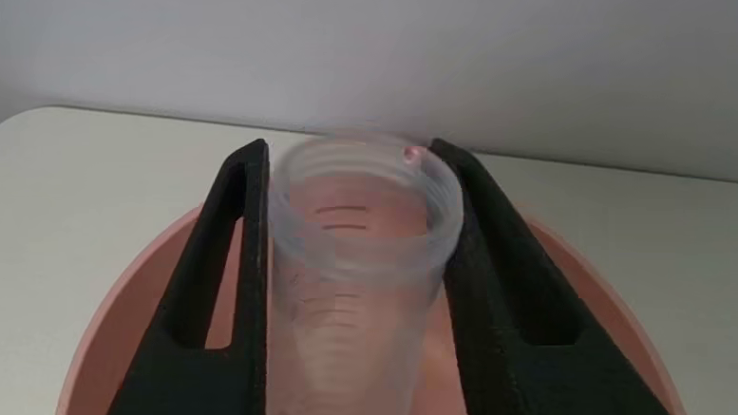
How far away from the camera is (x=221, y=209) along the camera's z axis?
106 millimetres

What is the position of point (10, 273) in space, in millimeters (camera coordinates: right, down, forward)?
(-144, 27, 232)

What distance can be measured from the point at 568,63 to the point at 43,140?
225 millimetres

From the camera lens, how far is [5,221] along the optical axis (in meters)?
0.241

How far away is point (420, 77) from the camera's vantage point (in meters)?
0.246

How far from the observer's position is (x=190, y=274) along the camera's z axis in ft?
0.296

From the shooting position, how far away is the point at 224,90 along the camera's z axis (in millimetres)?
257

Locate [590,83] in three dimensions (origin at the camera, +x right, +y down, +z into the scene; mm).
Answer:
(84, -48, 245)

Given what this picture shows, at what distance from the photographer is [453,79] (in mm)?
246

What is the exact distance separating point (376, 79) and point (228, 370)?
18.9 cm

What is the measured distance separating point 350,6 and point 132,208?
0.124m

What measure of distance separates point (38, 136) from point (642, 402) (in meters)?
0.268

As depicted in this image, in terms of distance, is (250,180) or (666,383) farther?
(666,383)

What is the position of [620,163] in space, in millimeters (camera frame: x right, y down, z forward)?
(112, -20, 289)

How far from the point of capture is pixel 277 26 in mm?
224

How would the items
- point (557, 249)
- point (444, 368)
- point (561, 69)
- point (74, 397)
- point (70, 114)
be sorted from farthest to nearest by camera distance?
point (70, 114) → point (561, 69) → point (444, 368) → point (557, 249) → point (74, 397)

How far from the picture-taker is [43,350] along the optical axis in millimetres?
220

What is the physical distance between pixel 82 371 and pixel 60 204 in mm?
128

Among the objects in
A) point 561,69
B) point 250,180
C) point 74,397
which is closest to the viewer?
point 250,180

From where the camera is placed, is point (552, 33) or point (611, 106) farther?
point (611, 106)

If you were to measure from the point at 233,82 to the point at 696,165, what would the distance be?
8.15 inches

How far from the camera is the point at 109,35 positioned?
23.0cm

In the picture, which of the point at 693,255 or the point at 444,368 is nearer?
the point at 444,368
